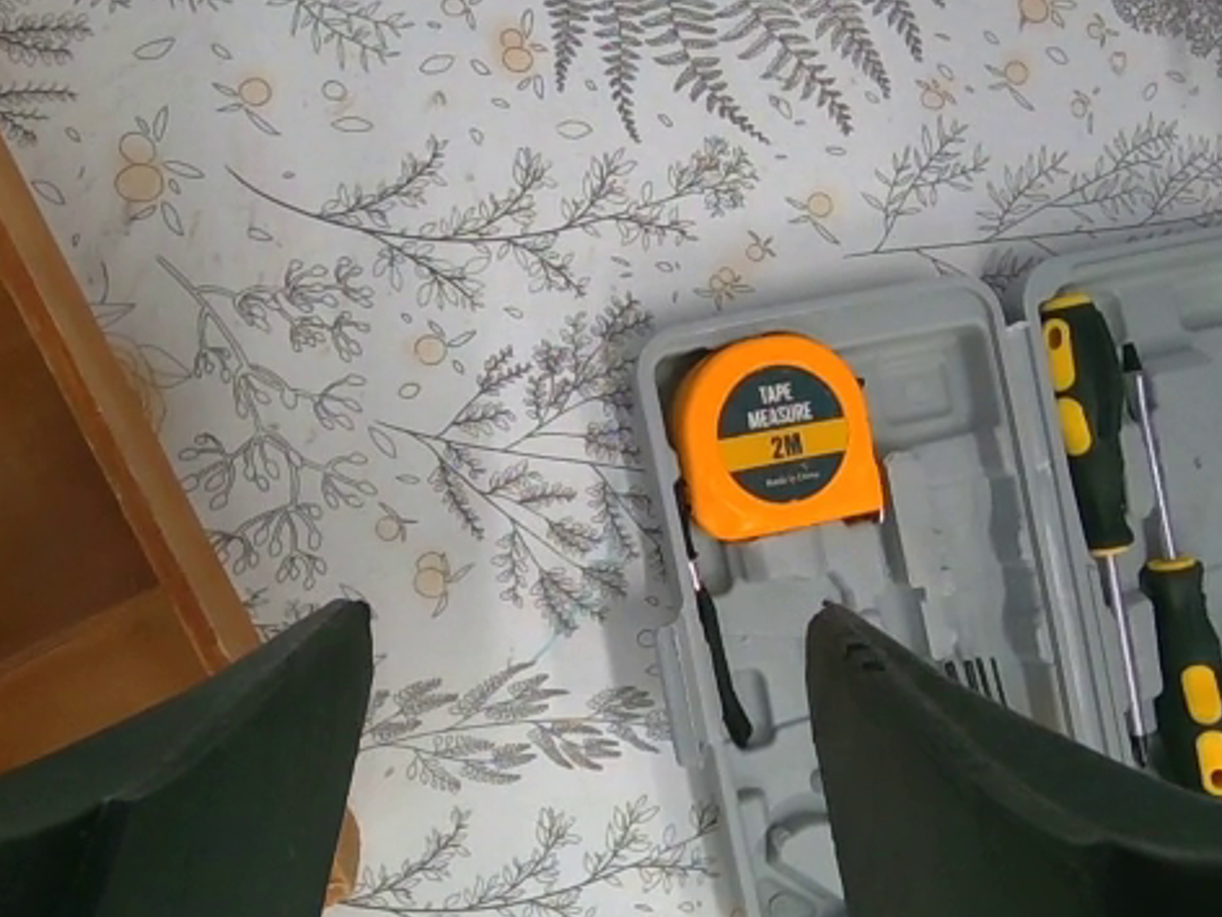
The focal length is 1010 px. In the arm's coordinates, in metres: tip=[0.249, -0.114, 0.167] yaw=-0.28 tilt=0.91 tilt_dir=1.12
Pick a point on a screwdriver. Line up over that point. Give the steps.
Screwdriver: pixel (1199, 705)
Spot straight below the gripper: (479, 570)
Offset right in the image ≈ 0.231 m
Offset up in the image ≈ -0.045 m
Image right, in the arm's axes = (cos(yaw), sin(yaw)) = (cos(-0.28), sin(-0.28)) = (0.961, -0.276)
Image up, in the arm's axes = (-sin(yaw), cos(yaw)) = (0.276, 0.961)
Move = offset right * image right + offset up * image up = 0.231 * (0.961, -0.276) + (-0.045) * (0.276, 0.961) = (0.210, -0.107) m
New position = tip + move = (0.249, -0.114) + (0.210, -0.107) = (0.459, -0.221) m
Distance to move = sqrt(0.210^2 + (-0.107)^2) = 0.236 m
Lined up before the move (within 0.02 m)? 0.236 >= 0.02, so no
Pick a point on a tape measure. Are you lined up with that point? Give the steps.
Tape measure: pixel (772, 444)
Spot straight below the gripper: (479, 570)
Offset right in the image ≈ 0.083 m
Offset up in the image ≈ 0.037 m
Image right, in the arm's axes = (cos(yaw), sin(yaw)) = (cos(-0.28), sin(-0.28)) = (0.961, -0.276)
Image up, in the arm's axes = (-sin(yaw), cos(yaw)) = (0.276, 0.961)
Move = offset right * image right + offset up * image up = 0.083 * (0.961, -0.276) + 0.037 * (0.276, 0.961) = (0.090, 0.013) m
New position = tip + move = (0.249, -0.114) + (0.090, 0.013) = (0.339, -0.101) m
Distance to move = sqrt(0.090^2 + 0.013^2) = 0.091 m
Lined up (within 0.02 m)? 0.091 >= 0.02, so no
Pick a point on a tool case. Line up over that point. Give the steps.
Tool case: pixel (974, 568)
Spot straight below the gripper: (479, 570)
Offset right in the image ≈ 0.160 m
Offset up in the image ≈ -0.001 m
Image right, in the arm's axes = (cos(yaw), sin(yaw)) = (cos(-0.28), sin(-0.28)) = (0.961, -0.276)
Image up, in the arm's axes = (-sin(yaw), cos(yaw)) = (0.276, 0.961)
Move = offset right * image right + offset up * image up = 0.160 * (0.961, -0.276) + (-0.001) * (0.276, 0.961) = (0.153, -0.045) m
New position = tip + move = (0.249, -0.114) + (0.153, -0.045) = (0.402, -0.159) m
Distance to move = sqrt(0.153^2 + (-0.045)^2) = 0.159 m
Lined up before the move (within 0.02 m)? 0.159 >= 0.02, so no
